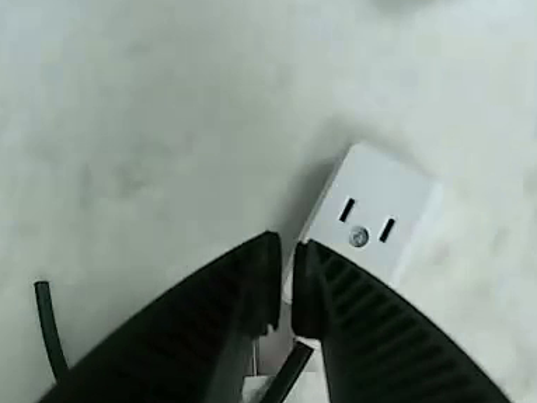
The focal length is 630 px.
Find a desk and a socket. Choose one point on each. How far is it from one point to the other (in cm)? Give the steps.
Desk: at (73, 6), depth ≈ 23.0 cm
Socket: at (369, 216), depth ≈ 18.5 cm
Offset in the image plane ≈ 12.5 cm
Depth offset = 23.0 − 18.5 = 4.5 cm
Total distance = √(offset in the image plane² + depth offset²) = √(12.5² + 4.5²) = 13.3 cm
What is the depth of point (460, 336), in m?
0.184
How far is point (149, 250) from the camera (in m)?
0.209
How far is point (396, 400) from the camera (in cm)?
8.9
